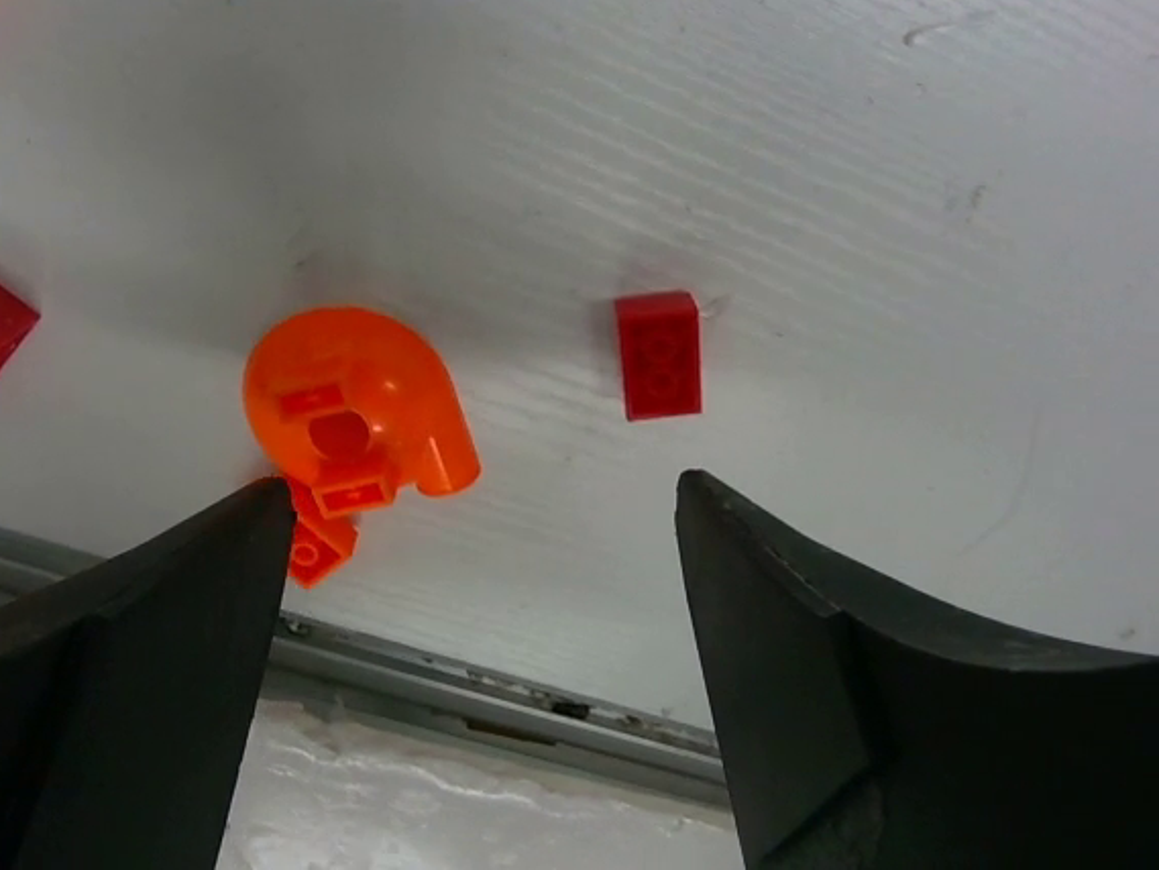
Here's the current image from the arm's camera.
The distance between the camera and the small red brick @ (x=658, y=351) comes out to 16 cm.
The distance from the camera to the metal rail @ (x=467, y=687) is 23 cm.
